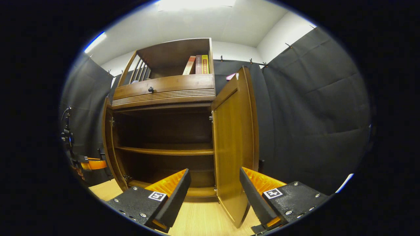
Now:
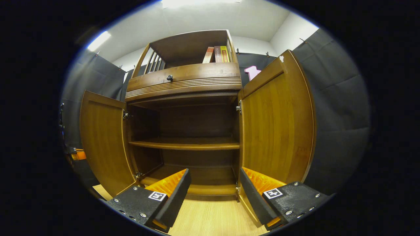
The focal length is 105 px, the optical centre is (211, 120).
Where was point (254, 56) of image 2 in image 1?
[238, 63]
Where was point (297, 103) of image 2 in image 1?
[244, 118]
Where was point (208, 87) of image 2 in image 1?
[184, 98]
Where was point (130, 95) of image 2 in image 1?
[116, 104]
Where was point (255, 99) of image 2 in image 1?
[221, 111]
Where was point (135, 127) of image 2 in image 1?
[121, 134]
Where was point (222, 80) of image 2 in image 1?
[198, 91]
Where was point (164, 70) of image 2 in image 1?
[147, 80]
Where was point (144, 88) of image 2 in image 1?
[129, 98]
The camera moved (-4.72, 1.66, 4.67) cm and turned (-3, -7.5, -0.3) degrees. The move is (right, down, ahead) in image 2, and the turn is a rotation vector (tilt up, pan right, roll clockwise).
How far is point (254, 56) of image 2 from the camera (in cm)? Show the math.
Match in image 1: (238, 63)
Lens distortion: too large to triangulate
Depth by eye ≈ 99.6 cm
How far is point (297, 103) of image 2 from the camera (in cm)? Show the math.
Match in image 1: (244, 118)
Lens distortion: too large to triangulate
Depth by eye ≈ 11.0 cm
